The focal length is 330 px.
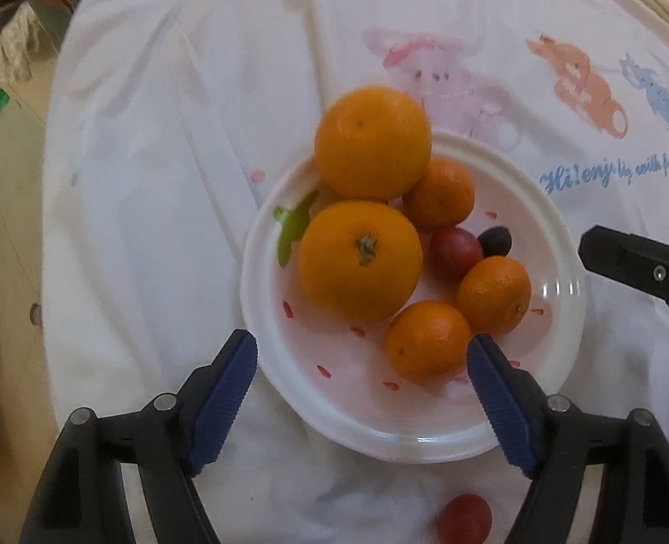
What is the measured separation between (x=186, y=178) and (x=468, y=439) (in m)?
0.221

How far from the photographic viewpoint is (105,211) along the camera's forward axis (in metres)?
0.167

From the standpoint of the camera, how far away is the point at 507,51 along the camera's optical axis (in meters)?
0.225

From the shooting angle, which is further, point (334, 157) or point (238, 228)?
point (238, 228)

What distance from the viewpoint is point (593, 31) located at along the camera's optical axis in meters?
0.237

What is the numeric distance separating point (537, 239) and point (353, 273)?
13.0 cm

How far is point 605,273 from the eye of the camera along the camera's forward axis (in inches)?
3.69

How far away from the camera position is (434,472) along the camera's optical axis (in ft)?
0.507

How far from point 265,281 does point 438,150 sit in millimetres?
137

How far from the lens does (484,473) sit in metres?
0.152

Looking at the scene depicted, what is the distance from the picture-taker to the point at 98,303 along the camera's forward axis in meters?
0.159

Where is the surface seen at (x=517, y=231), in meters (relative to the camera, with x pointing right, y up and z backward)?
(0.120, 0.025, -0.190)

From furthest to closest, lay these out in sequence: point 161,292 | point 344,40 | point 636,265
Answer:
point 344,40
point 161,292
point 636,265

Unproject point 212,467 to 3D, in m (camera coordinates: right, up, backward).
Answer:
(-0.068, -0.107, -0.147)

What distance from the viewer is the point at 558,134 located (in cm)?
19.9

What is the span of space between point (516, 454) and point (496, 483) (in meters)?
0.129

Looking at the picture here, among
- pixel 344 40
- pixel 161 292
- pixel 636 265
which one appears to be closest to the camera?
pixel 636 265

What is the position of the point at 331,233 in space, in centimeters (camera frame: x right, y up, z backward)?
(-0.1, 1.7, -14.5)

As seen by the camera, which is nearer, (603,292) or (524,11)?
(603,292)

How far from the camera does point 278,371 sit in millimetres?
150

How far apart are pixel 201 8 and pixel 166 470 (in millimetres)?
381

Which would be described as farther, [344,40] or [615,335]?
[344,40]

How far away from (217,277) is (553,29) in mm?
427
